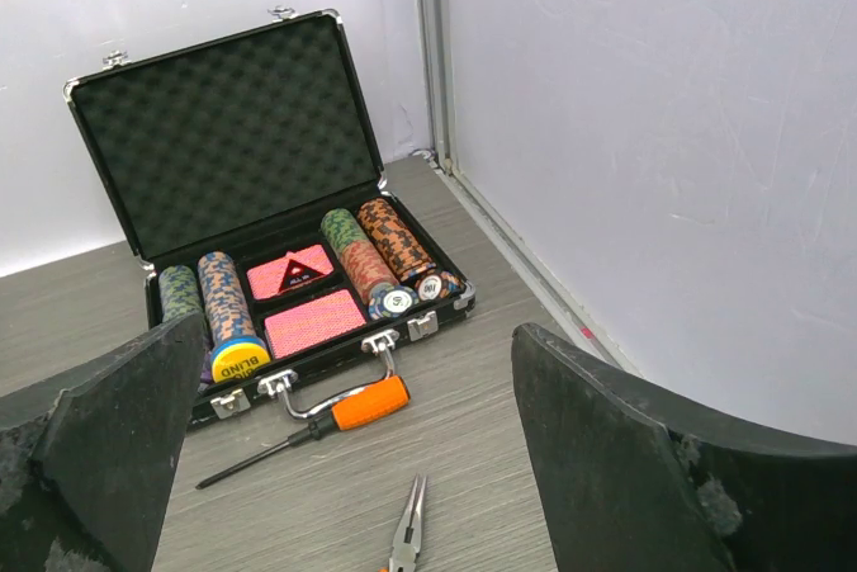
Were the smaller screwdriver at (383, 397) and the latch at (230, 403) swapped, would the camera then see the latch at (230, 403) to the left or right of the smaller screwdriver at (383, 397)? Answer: Right.
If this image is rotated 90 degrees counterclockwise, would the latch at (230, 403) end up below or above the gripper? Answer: Below.
